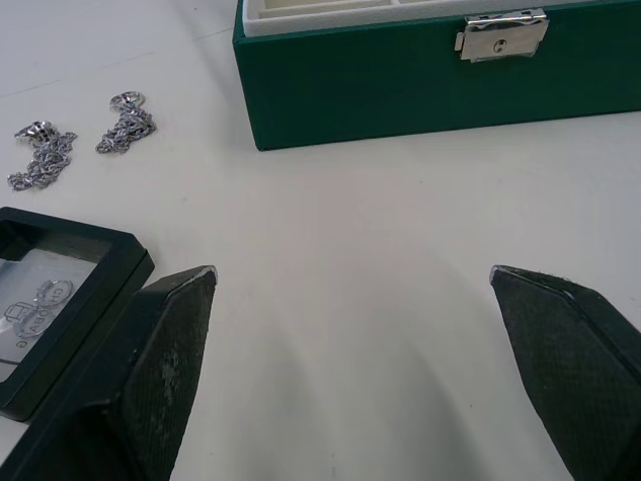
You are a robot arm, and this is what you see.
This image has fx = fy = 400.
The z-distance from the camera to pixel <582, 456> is 0.067m.
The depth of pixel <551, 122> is 0.207m.
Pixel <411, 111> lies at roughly 0.194m from the camera.
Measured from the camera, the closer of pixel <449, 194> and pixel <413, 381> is pixel <413, 381>.
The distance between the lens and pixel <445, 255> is 0.164m.
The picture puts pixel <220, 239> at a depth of 0.182m.
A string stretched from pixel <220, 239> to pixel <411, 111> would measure 0.110m.
